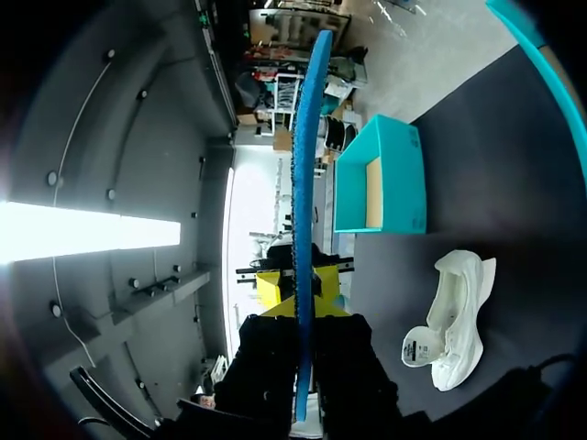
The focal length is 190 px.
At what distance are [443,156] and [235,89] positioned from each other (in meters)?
4.787

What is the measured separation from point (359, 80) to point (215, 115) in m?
3.149

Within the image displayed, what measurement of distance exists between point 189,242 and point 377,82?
499.0 cm

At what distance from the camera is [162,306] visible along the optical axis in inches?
88.16

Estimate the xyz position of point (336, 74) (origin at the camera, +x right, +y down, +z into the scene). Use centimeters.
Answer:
(45.2, -229.9, 224.5)

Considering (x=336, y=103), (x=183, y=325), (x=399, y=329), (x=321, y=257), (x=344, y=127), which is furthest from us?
(x=183, y=325)

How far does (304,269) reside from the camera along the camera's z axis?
76mm

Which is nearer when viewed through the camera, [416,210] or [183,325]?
[416,210]

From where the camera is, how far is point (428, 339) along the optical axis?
0.759 ft

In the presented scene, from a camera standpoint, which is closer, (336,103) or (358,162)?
(358,162)

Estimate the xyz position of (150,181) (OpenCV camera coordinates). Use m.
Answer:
(-2.619, -0.740, 2.408)

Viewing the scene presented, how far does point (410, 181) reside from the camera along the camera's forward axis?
1.346ft

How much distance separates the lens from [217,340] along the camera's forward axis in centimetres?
449.4

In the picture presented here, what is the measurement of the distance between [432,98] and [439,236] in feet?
4.931

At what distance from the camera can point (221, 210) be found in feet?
15.251

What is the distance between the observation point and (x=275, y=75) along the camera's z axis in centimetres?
236.4

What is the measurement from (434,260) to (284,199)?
385.9cm

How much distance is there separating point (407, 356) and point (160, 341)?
4240 mm

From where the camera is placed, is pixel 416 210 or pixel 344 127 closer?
pixel 416 210

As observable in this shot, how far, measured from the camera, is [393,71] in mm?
1557

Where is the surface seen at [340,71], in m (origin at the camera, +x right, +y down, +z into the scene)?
(0.521, -2.337, 2.207)

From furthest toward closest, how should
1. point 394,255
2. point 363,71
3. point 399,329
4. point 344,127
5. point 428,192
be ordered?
point 363,71 → point 344,127 → point 394,255 → point 399,329 → point 428,192

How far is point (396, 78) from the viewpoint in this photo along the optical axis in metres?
1.522
